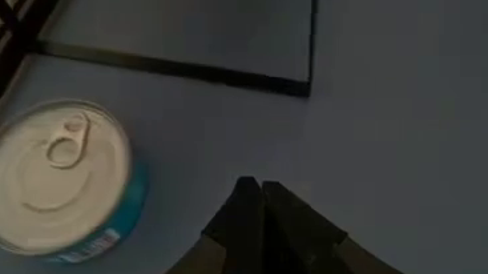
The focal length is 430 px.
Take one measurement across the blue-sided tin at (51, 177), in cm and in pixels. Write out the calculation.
True size ≈ 9.0 cm
Edges: (19, 118), (93, 256)
Apparent size = √((93 - 19)² + (256 - 118)²) = 157 px
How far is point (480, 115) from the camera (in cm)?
23.8
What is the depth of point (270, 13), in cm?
29.3
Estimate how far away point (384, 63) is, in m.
0.262
